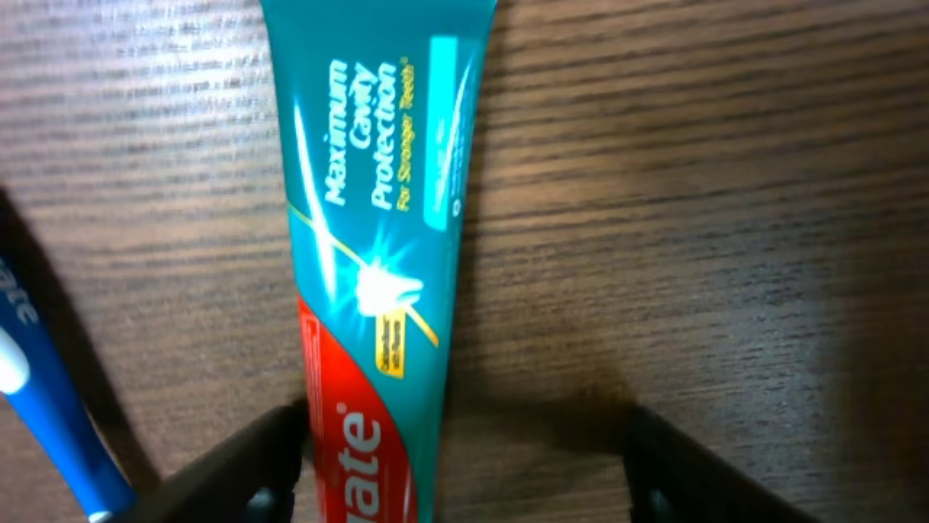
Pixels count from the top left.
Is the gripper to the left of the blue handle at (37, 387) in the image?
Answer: No
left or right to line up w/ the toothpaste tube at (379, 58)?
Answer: Left
